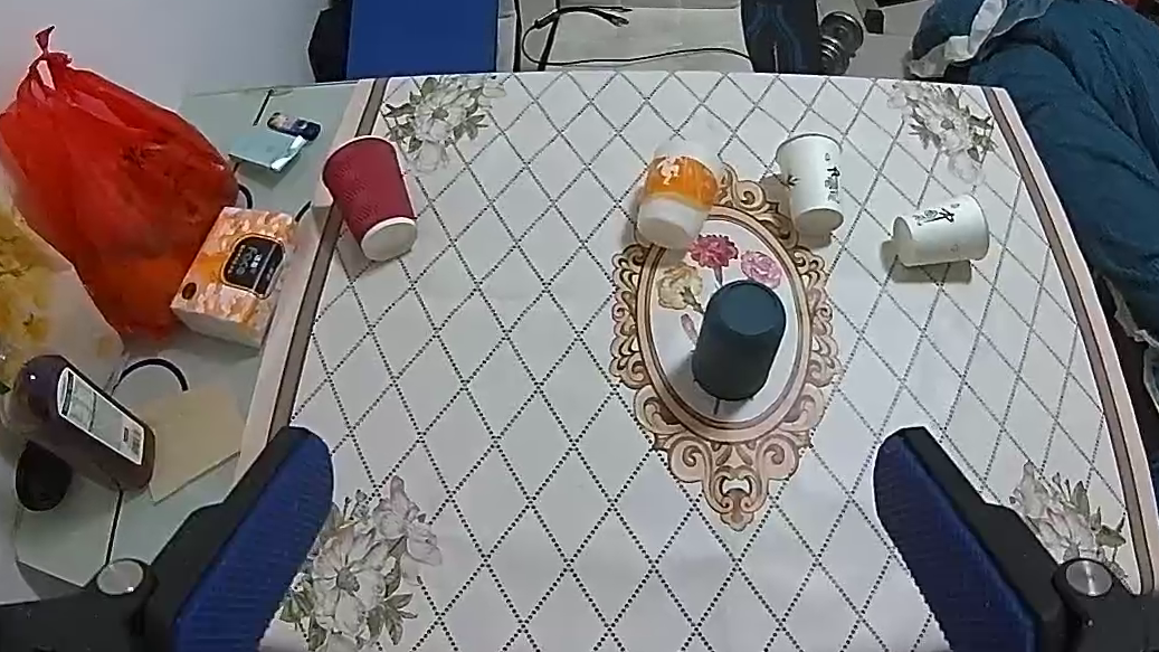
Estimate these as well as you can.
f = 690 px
> Can you tell me if the red cup @ (369,198) is right or left of the white cup @ (810,181) in this shot?
Left
> In the picture, does the path from the dark cup @ (741,341) to the red cup @ (369,198) go down or up?
Up
> Is the red cup @ (369,198) sitting left or right of the red bag @ (110,173) in the photo?
Right
